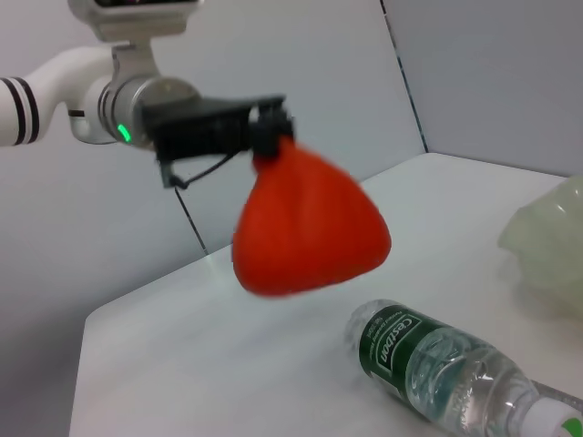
Prompt: Is the spot at (266, 92) more than 35 cm from where the picture was taken?
Response: Yes

Prompt: Would you say the spot at (12, 291) is behind the spot at (302, 338), depth-wise, from the camera's view?
Response: Yes

Prompt: Could you estimate how far the spot at (403, 20) is from the camera, in cm?
Response: 80.3

Prompt: Tell me how far into the scene the spot at (231, 29) sits, measured from the camera. Give it in cm.
Response: 78.1

Prompt: Measure the spot at (302, 338) to the spot at (311, 143), straight line. Give it in cm.
Response: 41.0

Prompt: What's the straight distance from the spot at (12, 291) over to the spot at (36, 381), in cm?
Response: 14.5

Prompt: The spot at (36, 381) — depth, in cm?
Response: 82.3

